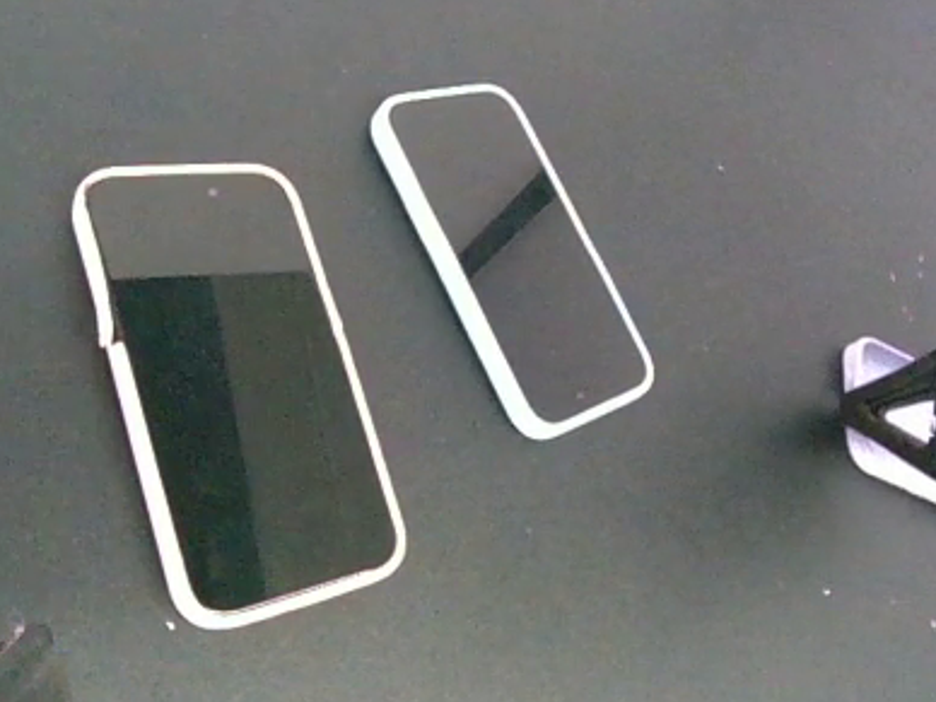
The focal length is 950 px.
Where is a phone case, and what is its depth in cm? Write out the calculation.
Position in the image: (445, 261)
Opposite edges: (430, 89), (595, 419)
Size in pixels = √((595 − 430)² + (419 − 89)²) = 369 px
Real size ≈ 15.3 cm
Depth = focal length × real size / size in pixels = 950 × 15.3 / 369 = 39.4 cm
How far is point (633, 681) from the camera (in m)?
0.352
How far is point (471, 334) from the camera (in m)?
0.363
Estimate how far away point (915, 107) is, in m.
0.658
